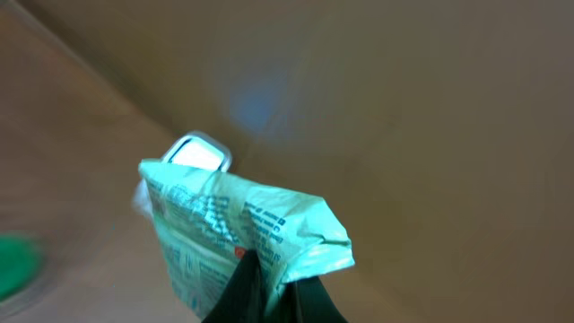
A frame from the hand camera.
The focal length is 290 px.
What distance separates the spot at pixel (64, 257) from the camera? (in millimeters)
384
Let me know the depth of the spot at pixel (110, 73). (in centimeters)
57.7
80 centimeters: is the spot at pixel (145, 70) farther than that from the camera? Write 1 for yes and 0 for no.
0
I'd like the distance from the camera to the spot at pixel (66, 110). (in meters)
0.502
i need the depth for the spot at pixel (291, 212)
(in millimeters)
88
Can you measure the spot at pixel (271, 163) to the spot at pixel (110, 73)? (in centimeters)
37.9
